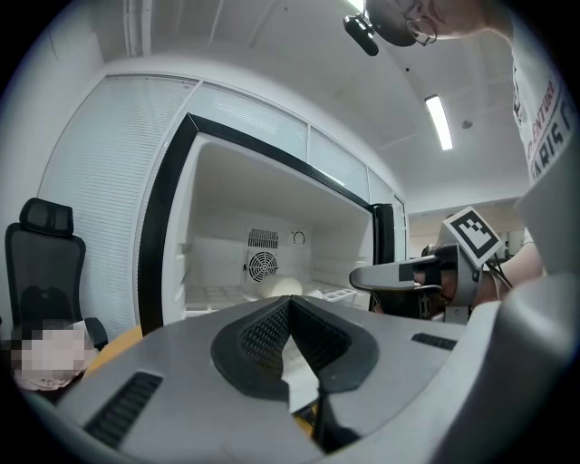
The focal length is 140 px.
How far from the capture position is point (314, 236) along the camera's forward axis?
43.9 centimetres

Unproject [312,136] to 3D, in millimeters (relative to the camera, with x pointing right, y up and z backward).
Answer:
(223, 922, -1179)

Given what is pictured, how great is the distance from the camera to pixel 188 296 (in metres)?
0.18

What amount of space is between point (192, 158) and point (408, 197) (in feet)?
12.79

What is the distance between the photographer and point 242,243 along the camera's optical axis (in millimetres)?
319

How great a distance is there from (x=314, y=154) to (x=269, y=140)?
1.443ft

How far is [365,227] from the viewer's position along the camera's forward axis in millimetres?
307

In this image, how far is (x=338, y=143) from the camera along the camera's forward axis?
1397 millimetres

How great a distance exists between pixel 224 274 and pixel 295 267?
0.21 m

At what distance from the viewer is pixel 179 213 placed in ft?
0.31

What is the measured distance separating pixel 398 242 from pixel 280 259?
289.1cm

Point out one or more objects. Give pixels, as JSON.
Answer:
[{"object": "food", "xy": [283, 288]}]

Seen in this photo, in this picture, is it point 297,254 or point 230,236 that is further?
point 297,254

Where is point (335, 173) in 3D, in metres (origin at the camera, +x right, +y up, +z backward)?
(0.474, 0.581, -1.303)

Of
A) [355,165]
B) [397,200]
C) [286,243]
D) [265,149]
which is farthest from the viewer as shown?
[397,200]

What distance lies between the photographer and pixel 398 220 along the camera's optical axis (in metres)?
2.34

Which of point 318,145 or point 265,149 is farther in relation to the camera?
point 318,145

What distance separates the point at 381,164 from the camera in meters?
2.06
